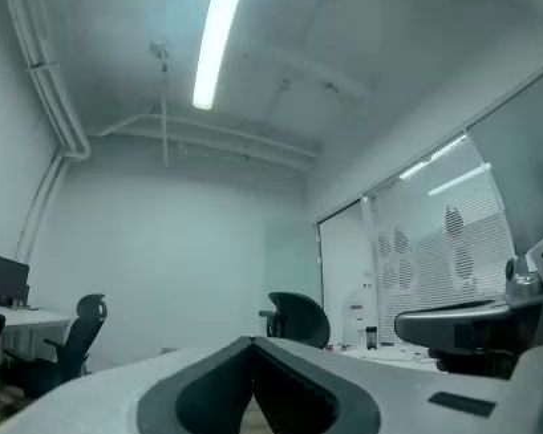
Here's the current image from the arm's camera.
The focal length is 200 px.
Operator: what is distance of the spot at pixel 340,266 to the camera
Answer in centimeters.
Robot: 327.5 cm
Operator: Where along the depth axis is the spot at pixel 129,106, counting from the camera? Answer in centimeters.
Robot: 232.0 cm
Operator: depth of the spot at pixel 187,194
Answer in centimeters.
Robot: 270.0 cm
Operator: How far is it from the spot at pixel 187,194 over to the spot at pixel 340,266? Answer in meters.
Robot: 2.694 m
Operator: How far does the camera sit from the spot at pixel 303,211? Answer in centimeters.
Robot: 338.7 cm
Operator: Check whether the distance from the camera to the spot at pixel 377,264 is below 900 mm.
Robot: Nope
